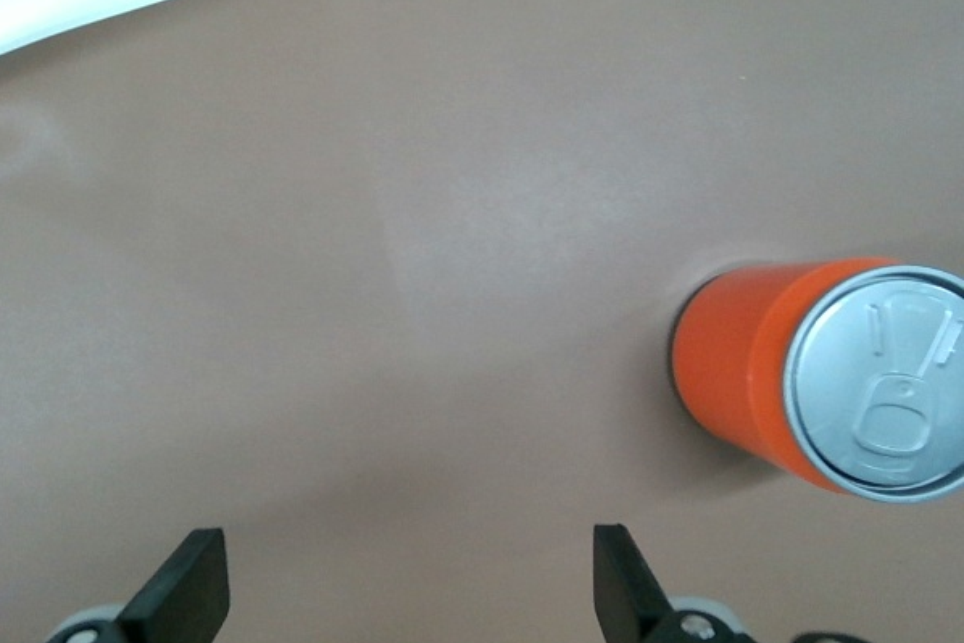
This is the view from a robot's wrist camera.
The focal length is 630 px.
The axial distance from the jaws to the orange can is 27.2 centimetres.
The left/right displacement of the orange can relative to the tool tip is 27.4 centimetres to the right.
